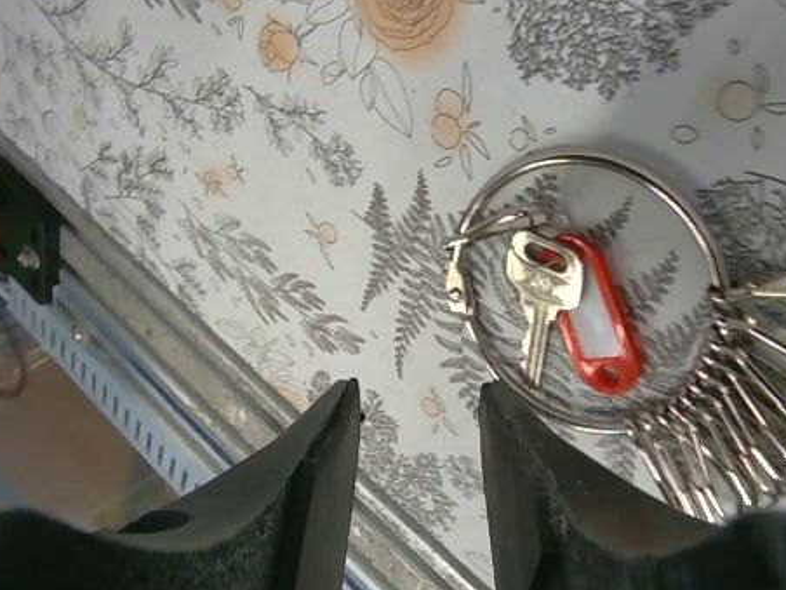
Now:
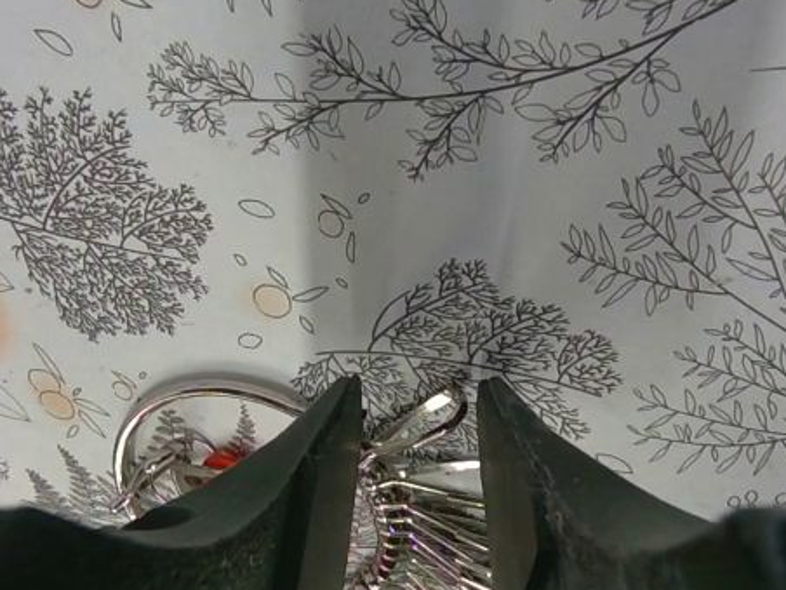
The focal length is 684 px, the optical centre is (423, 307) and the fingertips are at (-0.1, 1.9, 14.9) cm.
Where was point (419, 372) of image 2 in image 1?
out of view
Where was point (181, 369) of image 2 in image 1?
[593, 139]
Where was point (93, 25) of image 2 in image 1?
out of view
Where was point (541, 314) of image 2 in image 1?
out of view
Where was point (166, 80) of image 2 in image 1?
out of view
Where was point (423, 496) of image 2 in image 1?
[768, 356]
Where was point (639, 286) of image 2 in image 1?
out of view
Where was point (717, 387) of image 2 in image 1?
out of view
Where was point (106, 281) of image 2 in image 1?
[580, 24]
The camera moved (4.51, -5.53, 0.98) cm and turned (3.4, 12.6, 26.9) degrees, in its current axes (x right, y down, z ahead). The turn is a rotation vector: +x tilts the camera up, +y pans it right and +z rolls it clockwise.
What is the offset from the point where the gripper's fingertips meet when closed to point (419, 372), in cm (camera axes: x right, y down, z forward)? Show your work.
In image 1: out of view, so can't triangulate
Depth by eye ~ 15.7 cm
Right of the camera = (x - centre x) * depth / focal length = (419 - 423) * 15.7 / 684 = -0.1 cm
Down from the camera = (y - centre y) * depth / focal length = (372 - 307) * 15.7 / 684 = 1.5 cm
From the fingertips = (right, down, depth) - fingertips = (-0.1, 1.5, 15.7) - (-0.1, 1.9, 14.9) = (0.0, -0.4, 0.8) cm
Would the fingertips close on that exact spot? maybe
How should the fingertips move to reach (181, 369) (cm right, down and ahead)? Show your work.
In image 1: (593, 139)
Lens distortion: small
With the camera's turn undone = (593, 139) rotated by (-3.4, -12.6, -26.9) degrees = (362, 160)
Shift in y = 160 - 369 = -209 px
Pixels from centre = 160 - 307 = -147 px
Depth = (focal length * move down - pixels from centre * move ahead) / shift = (684 * (-5.53) - (-147) * 0.98) / (-209) = (-3782.52 - (-144.06)) / (-209) = -3638.46 / (-209) = 17.4 cm
Right of the camera = (x - centre x) * depth / focal length = (181 - 423) * 17.4 / 684 = -6.2 cm
Down from the camera = (y - centre y) * depth / focal length = (369 - 307) * 17.4 / 684 = 1.6 cm
From the fingertips = (right, down, depth) - fingertips = (-6.2, 1.6, 17.4) - (-0.1, 1.9, 14.9) = (-6.1, -0.3, 2.5) cm
Would the fingertips close on that exact spot? no
